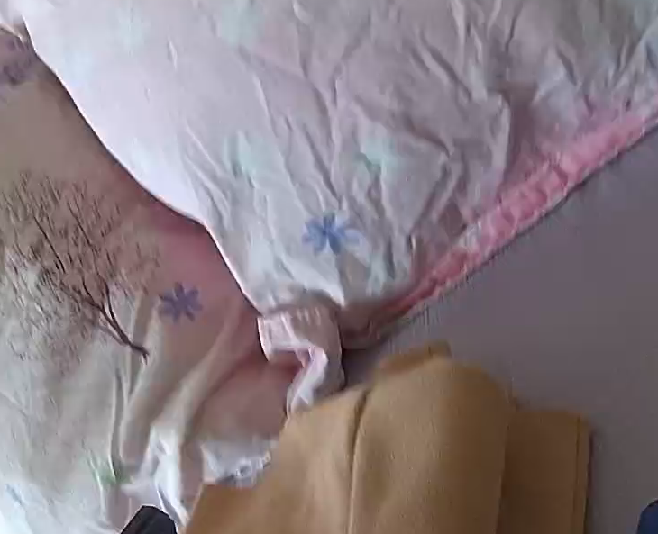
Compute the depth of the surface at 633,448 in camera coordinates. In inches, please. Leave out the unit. 5.7
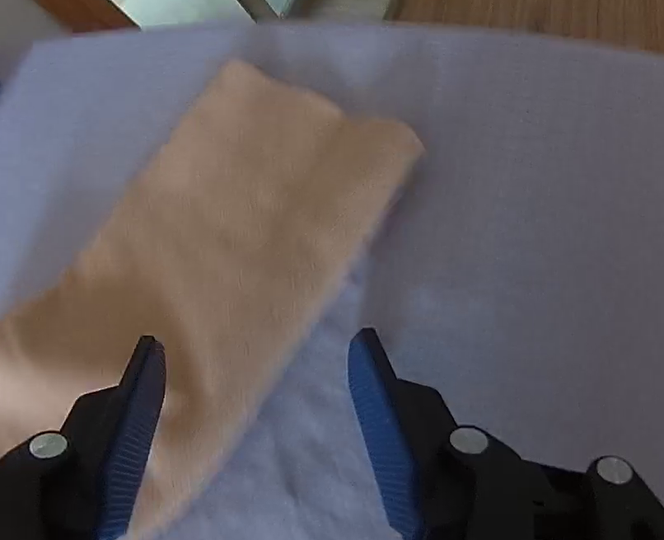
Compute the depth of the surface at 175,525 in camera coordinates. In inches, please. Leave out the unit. 6.2
